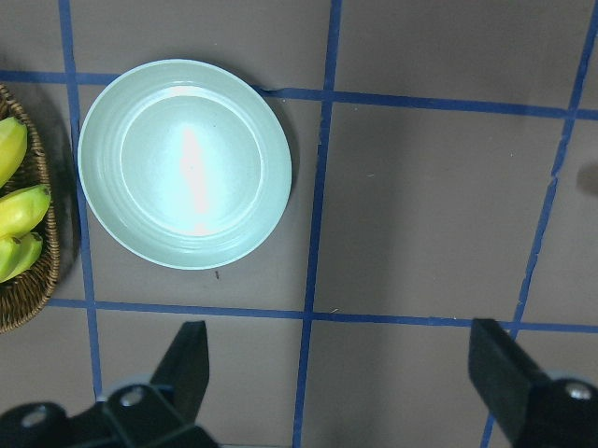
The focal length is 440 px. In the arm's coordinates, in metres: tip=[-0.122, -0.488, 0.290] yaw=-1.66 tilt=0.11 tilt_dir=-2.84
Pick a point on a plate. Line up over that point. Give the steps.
Plate: pixel (183, 162)
Spot straight below the gripper: (312, 174)
Offset right in the image ≈ -0.124 m
Offset up in the image ≈ 0.016 m
Image right, in the arm's axes = (cos(yaw), sin(yaw)) = (cos(-1.66), sin(-1.66)) = (-0.089, -0.996)
Image up, in the arm's axes = (-sin(yaw), cos(yaw)) = (0.996, -0.089)
Move = offset right × image right + offset up × image up = -0.124 × (-0.089, -0.996) + 0.016 × (0.996, -0.089) = (0.027, 0.122) m
Target = tip + move = (-0.122, -0.488) + (0.027, 0.122) = (-0.095, -0.366) m
Distance to move = √(0.027² + 0.122²) = 0.125 m
Lined up already (within 0.02 m)? 0.125 ≥ 0.02, so no
